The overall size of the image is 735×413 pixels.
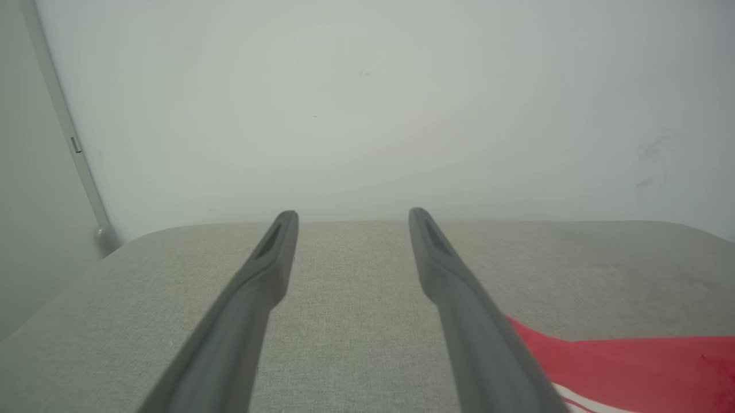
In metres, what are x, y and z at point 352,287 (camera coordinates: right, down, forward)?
(-0.018, 0.109, 0.335)

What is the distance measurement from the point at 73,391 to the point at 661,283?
2.110 ft

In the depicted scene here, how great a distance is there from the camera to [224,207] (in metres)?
0.705

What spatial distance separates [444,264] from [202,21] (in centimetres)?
68.2

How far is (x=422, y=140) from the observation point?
654 millimetres

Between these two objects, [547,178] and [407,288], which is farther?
[547,178]

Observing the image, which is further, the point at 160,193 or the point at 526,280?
the point at 160,193

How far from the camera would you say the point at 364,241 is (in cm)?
43.9

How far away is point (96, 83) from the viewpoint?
0.574 meters

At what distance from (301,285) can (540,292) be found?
28.5 centimetres

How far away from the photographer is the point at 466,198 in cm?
71.8

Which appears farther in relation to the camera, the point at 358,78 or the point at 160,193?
the point at 160,193

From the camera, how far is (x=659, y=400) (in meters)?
0.206

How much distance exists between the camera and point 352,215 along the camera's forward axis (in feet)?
2.348

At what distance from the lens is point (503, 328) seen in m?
0.061

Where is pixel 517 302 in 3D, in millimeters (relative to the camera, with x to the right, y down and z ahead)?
(169, 120, 317)

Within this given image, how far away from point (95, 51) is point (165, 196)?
0.336 m

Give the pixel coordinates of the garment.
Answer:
[631,367]
